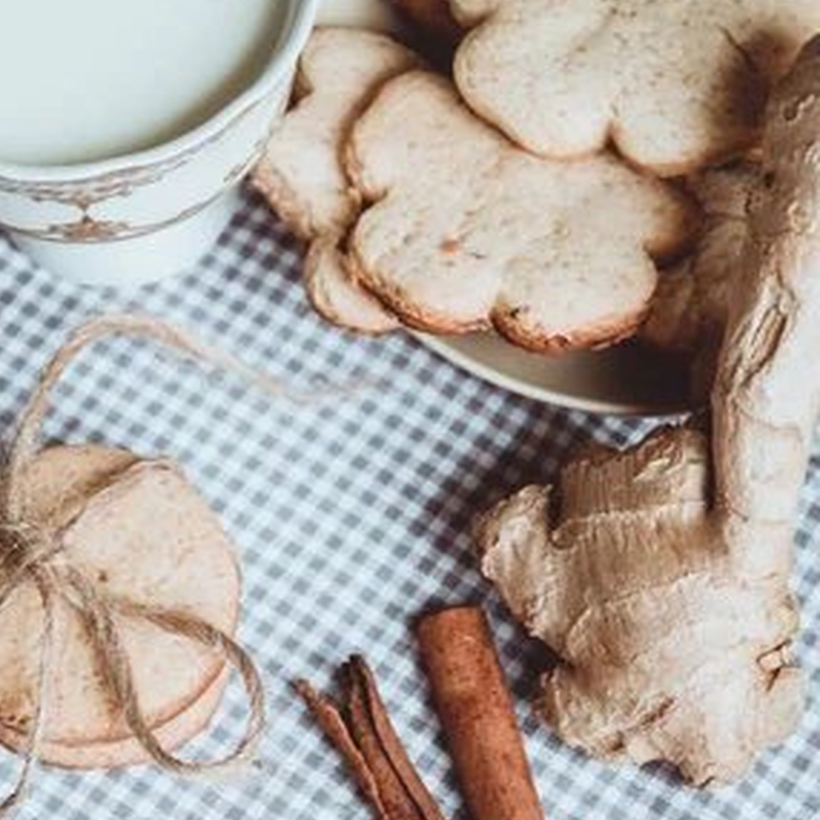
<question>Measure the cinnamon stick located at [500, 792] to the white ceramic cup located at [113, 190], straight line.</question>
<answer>5 inches</answer>
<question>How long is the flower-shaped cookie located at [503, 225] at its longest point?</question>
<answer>2 inches</answer>
